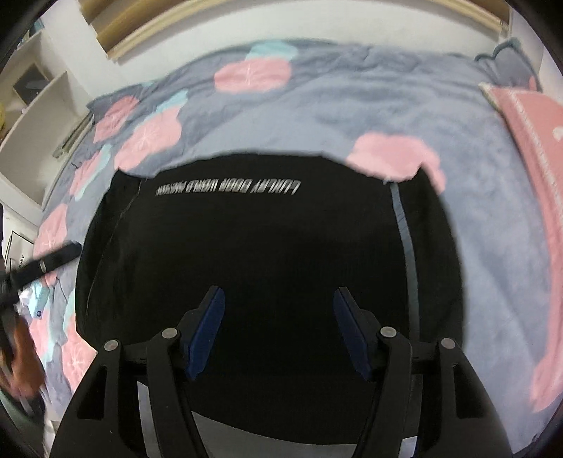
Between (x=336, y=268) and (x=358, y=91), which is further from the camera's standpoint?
(x=358, y=91)

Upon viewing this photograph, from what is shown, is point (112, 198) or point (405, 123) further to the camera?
point (405, 123)

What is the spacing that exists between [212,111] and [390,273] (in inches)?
18.80

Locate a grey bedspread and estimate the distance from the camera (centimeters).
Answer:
(317, 116), 36.4 centimeters

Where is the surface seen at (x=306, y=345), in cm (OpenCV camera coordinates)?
(2.0, 8.9, 15.7)

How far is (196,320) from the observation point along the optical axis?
8.3 cm

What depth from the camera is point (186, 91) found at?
49.4 centimetres

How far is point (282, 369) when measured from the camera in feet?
0.490

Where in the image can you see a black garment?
[267,247]

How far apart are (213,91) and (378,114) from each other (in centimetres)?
41.3

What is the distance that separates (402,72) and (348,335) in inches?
23.13

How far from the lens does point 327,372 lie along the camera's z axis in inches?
5.72

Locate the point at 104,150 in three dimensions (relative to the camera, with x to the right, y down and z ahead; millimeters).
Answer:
(-628, -298, 538)

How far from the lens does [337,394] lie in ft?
0.445

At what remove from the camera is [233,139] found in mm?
381

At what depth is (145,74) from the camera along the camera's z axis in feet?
1.846

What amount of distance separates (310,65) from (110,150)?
0.662 m

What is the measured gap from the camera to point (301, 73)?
0.426 meters

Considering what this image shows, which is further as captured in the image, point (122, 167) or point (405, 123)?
point (122, 167)
